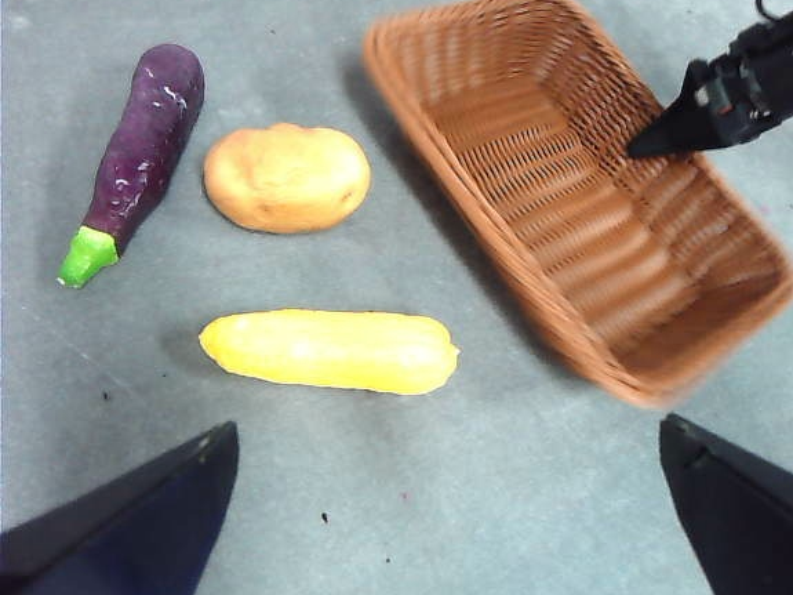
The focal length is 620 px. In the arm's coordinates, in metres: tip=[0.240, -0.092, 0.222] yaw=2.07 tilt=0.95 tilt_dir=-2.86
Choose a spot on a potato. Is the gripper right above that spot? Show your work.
Potato: at (283, 178)
Spot straight below the gripper: (329, 591)
Offset right in the image ≈ -0.053 m
Offset up in the image ≈ 0.200 m
Image right, in the arm's axes = (cos(yaw), sin(yaw)) = (cos(2.07), sin(2.07)) = (-0.479, 0.878)
Image up, in the arm's axes = (-sin(yaw), cos(yaw)) = (-0.878, -0.479)
Move = offset right * image right + offset up * image up = -0.053 * (-0.479, 0.878) + 0.200 * (-0.878, -0.479) = (-0.150, -0.142) m
New position = tip + move = (0.240, -0.092) + (-0.150, -0.142) = (0.090, -0.234) m
Distance to move = sqrt((-0.150)^2 + (-0.142)^2) = 0.207 m
Lined up (within 0.02 m)? 0.207 >= 0.02, so no
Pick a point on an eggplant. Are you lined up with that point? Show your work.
Eggplant: at (163, 104)
Spot straight below the gripper: (329, 591)
Offset right in the image ≈ -0.125 m
Offset up in the image ≈ 0.248 m
Image right, in the arm's axes = (cos(yaw), sin(yaw)) = (cos(2.07), sin(2.07)) = (-0.479, 0.878)
Image up, in the arm's axes = (-sin(yaw), cos(yaw)) = (-0.878, -0.479)
Move = offset right * image right + offset up * image up = -0.125 * (-0.479, 0.878) + 0.248 * (-0.878, -0.479) = (-0.158, -0.229) m
New position = tip + move = (0.240, -0.092) + (-0.158, -0.229) = (0.082, -0.321) m
Distance to move = sqrt((-0.158)^2 + (-0.229)^2) = 0.278 m
Lined up (within 0.02 m)? 0.278 >= 0.02, so no
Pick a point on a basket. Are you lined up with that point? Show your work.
Basket: at (639, 265)
Spot straight below the gripper: (329, 591)
Offset right in the image ≈ 0.200 m
Offset up in the image ≈ 0.223 m
Image right, in the arm's axes = (cos(yaw), sin(yaw)) = (cos(2.07), sin(2.07)) = (-0.479, 0.878)
Image up, in the arm's axes = (-sin(yaw), cos(yaw)) = (-0.878, -0.479)
Move = offset right * image right + offset up * image up = 0.200 * (-0.479, 0.878) + 0.223 * (-0.878, -0.479) = (-0.292, 0.069) m
New position = tip + move = (0.240, -0.092) + (-0.292, 0.069) = (-0.052, -0.023) m
Distance to move = sqrt((-0.292)^2 + 0.069^2) = 0.300 m
Lined up (within 0.02 m)? 0.300 >= 0.02, so no
